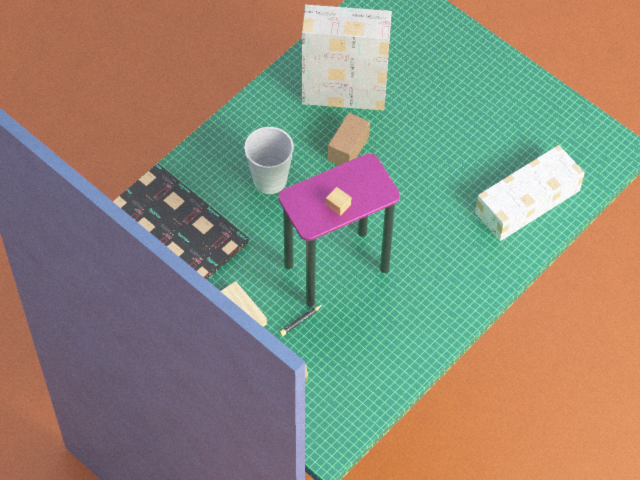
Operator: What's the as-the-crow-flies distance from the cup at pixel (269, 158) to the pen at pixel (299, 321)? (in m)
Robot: ~0.34 metres
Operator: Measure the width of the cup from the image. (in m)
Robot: ~0.08 metres
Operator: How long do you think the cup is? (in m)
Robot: ~0.12 metres
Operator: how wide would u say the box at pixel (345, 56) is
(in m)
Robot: ~0.16 metres
